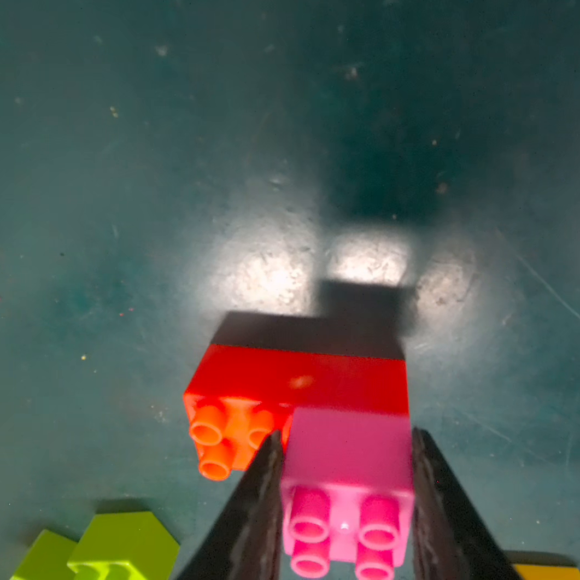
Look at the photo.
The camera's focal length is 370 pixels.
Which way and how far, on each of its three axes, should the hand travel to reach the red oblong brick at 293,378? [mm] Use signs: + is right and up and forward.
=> -13, +6, +20
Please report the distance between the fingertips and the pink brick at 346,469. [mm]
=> 11
